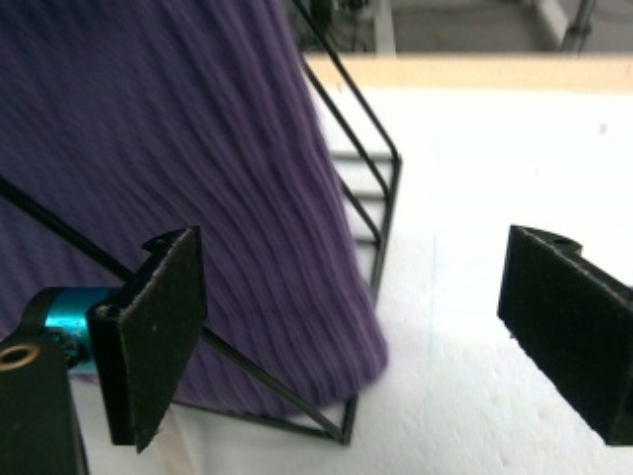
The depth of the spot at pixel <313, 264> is 12.2 cm.
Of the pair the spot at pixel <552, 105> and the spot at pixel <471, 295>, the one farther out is the spot at pixel <552, 105>.
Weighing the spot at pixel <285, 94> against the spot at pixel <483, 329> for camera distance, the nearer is the spot at pixel <285, 94>.
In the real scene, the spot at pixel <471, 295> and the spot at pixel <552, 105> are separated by 15.8 cm, point to point.
